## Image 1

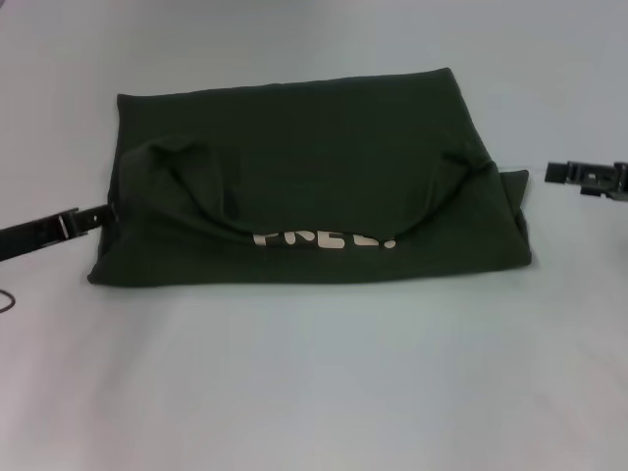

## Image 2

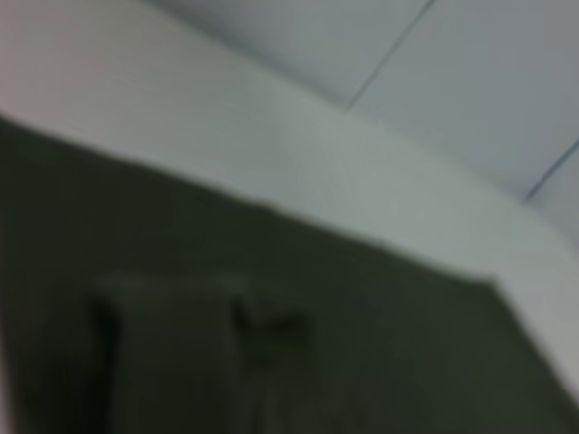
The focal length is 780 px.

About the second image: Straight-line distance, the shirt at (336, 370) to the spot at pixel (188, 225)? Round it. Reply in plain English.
Roughly 13 centimeters in a straight line.
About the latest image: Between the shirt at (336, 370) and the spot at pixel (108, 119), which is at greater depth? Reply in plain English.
The spot at pixel (108, 119).
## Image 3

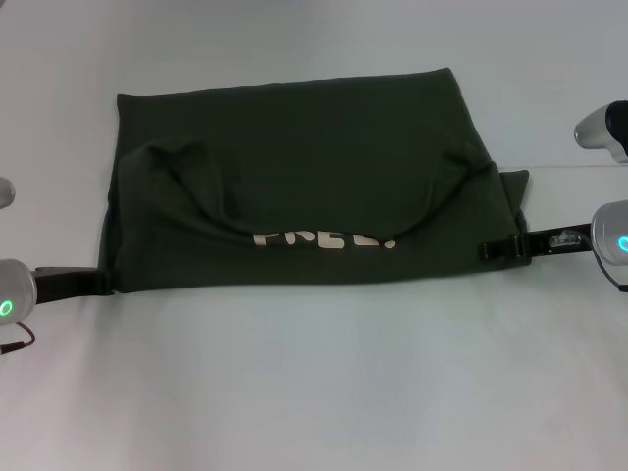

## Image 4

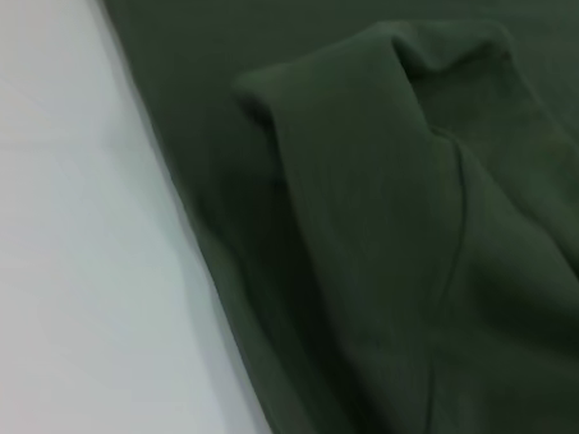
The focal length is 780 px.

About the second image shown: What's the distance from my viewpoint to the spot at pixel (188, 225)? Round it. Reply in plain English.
The camera is 48 centimeters from the spot at pixel (188, 225).
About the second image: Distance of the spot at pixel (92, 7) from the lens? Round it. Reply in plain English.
About 67 centimeters.
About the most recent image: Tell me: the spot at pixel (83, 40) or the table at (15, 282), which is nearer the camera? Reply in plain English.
The nearer one is the table at (15, 282).
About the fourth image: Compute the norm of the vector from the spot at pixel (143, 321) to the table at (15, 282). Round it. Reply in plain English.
Close to 4 centimeters.
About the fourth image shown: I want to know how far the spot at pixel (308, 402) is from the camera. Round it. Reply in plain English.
Somewhere near 23 centimeters.
